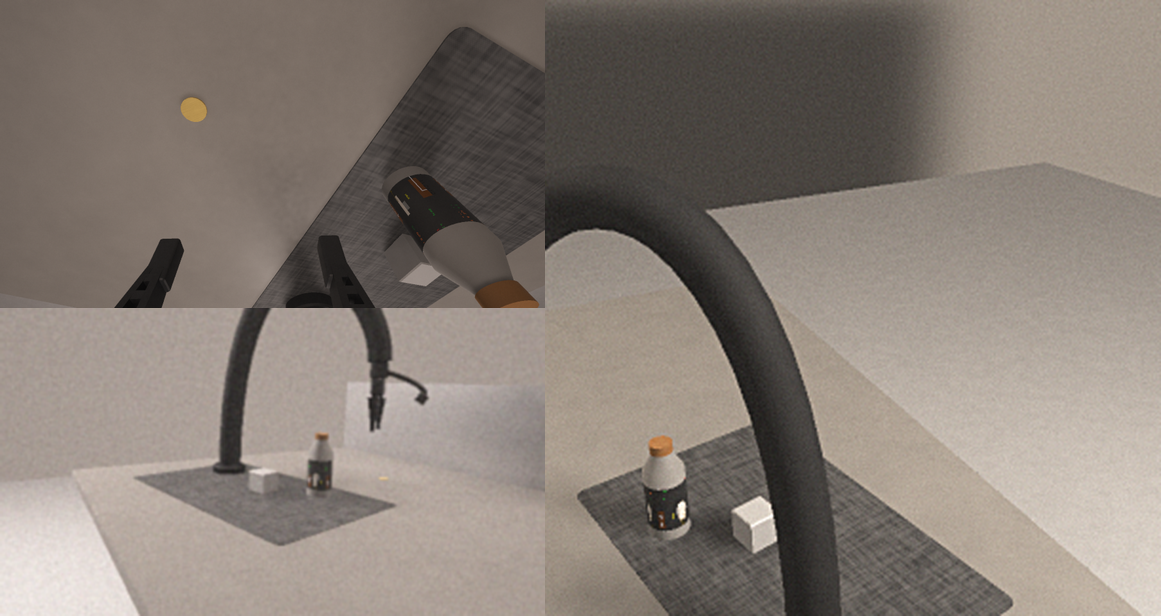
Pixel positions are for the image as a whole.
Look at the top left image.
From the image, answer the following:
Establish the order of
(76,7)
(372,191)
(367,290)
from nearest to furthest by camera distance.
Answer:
(76,7)
(372,191)
(367,290)

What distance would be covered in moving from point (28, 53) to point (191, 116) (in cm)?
13.0

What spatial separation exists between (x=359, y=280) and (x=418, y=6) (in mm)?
387

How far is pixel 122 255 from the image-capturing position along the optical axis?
31.2 cm

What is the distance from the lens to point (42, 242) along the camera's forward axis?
291 mm

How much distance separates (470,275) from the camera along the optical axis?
0.543ft

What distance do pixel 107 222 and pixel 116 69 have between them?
0.198 metres

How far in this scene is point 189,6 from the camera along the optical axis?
164 mm

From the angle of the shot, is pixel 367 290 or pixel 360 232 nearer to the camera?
pixel 360 232

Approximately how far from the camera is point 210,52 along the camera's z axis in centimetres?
18.1

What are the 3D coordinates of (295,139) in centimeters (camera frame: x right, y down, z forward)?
(2.4, -1.5, 22.7)

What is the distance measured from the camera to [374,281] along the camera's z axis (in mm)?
378

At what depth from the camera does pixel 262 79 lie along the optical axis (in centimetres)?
19.4

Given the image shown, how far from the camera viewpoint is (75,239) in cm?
29.0

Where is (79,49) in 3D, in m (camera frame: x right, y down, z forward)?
(-0.153, -0.083, 0.175)

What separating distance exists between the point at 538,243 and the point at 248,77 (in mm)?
506

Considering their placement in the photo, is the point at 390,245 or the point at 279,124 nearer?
the point at 279,124
